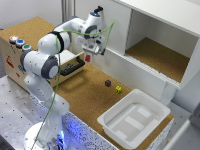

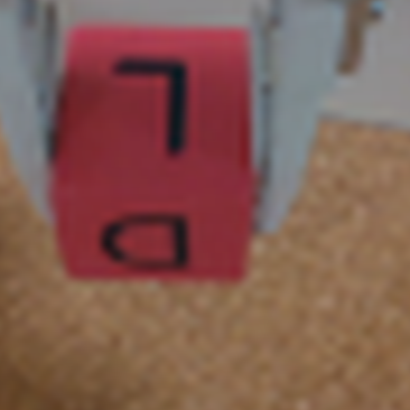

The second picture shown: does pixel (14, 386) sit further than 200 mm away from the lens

Yes

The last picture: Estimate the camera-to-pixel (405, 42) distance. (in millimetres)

396

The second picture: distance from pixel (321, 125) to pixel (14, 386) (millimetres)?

176

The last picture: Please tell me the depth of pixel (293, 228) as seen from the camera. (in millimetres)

418

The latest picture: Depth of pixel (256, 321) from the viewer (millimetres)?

398

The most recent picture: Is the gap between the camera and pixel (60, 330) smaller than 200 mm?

No

